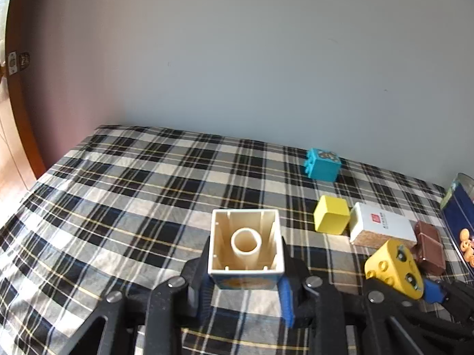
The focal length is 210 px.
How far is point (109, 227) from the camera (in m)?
0.167
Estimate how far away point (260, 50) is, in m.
0.255
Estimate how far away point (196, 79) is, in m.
0.291
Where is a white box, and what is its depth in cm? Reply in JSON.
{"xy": [373, 225], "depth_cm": 17.5}
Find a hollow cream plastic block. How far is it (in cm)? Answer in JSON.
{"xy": [246, 245], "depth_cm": 10.6}
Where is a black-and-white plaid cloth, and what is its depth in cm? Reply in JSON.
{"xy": [117, 216], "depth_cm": 17.9}
